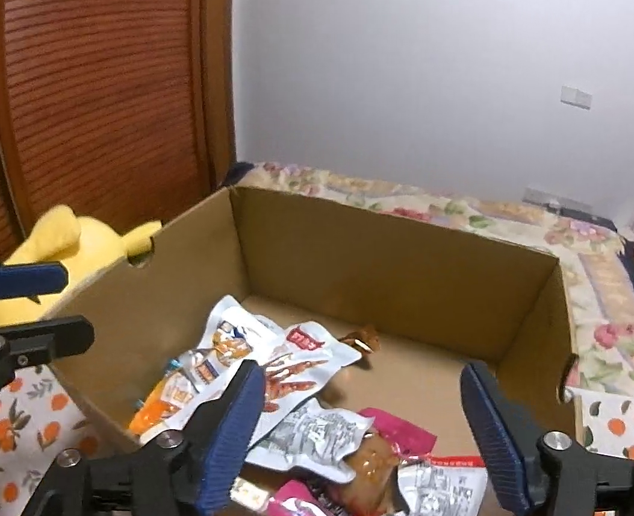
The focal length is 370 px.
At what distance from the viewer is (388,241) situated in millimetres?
305

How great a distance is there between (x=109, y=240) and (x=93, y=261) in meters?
0.069

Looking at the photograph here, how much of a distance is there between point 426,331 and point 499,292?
8.1cm

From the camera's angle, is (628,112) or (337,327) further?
(628,112)

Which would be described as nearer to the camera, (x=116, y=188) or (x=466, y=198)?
(x=116, y=188)

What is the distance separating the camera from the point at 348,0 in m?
1.624

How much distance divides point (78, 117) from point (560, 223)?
151.6cm

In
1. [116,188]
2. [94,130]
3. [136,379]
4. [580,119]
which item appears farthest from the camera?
[580,119]

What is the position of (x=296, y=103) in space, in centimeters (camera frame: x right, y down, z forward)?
(-13.8, -90.8, 206.0)

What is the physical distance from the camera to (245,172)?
119.2 centimetres

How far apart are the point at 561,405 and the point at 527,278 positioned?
131 mm

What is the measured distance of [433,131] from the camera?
1.851 meters

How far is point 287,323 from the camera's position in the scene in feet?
1.208

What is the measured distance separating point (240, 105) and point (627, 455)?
242.9 cm

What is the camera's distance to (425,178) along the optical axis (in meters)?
2.009

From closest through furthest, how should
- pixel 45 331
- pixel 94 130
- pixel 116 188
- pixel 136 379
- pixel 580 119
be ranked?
1. pixel 45 331
2. pixel 136 379
3. pixel 94 130
4. pixel 116 188
5. pixel 580 119

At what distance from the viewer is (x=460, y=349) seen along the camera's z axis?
1.053ft

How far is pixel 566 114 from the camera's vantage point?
149.1cm

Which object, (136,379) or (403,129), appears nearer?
(136,379)

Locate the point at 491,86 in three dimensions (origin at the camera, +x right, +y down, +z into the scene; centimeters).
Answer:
(85.8, -88.7, 159.5)

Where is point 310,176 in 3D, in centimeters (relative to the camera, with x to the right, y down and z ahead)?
(-2.8, -30.0, 134.8)

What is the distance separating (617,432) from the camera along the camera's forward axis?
22.2 cm

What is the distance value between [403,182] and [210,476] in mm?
2129
